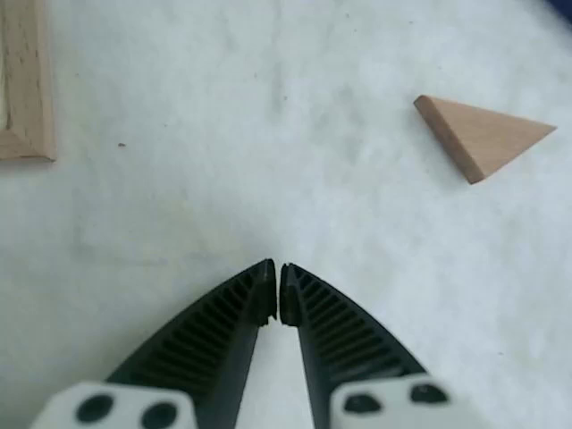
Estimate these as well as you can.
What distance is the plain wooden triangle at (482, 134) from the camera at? 6 inches
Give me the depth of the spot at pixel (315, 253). 6 inches
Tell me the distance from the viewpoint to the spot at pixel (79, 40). 6 inches
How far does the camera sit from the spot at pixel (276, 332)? 6 inches
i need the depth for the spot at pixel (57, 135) 6 inches
